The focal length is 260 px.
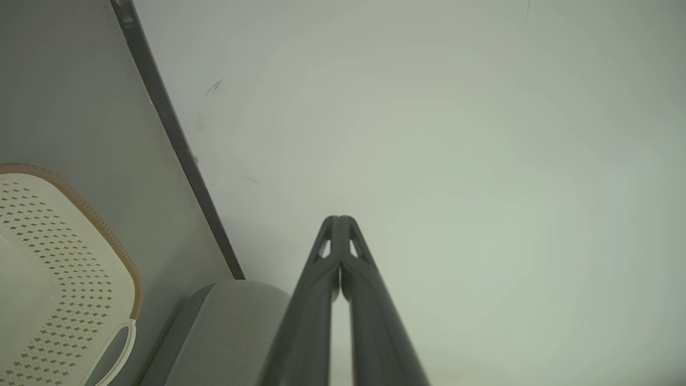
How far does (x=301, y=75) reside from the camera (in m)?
0.635

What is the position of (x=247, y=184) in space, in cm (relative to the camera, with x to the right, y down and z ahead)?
(-30.1, -6.7, 81.1)

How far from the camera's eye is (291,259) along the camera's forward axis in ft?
3.209

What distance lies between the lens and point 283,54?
0.622m

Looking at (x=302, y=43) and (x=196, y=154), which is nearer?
(x=302, y=43)

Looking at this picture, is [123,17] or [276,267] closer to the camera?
[123,17]

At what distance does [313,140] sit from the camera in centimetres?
71.1

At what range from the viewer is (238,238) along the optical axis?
3.036 feet

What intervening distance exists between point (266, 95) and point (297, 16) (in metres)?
0.197

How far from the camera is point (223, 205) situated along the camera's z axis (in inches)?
33.28

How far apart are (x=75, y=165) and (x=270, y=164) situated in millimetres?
428

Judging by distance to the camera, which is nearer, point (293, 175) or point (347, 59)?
point (347, 59)

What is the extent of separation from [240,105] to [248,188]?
0.831ft

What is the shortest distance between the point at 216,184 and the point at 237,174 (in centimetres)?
8.3

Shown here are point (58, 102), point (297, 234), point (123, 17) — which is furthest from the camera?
point (297, 234)

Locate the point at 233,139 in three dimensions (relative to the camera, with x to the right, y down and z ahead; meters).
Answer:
(-0.316, -0.190, 0.735)

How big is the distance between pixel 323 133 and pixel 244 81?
240mm

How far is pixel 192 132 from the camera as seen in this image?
72.5 centimetres

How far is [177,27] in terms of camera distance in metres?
0.588

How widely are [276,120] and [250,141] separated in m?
0.103

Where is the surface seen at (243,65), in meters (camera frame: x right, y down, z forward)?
(-0.250, -0.349, 0.635)

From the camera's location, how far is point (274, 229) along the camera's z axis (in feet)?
2.961

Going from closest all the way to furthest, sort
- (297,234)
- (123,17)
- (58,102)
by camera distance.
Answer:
(58,102) < (123,17) < (297,234)
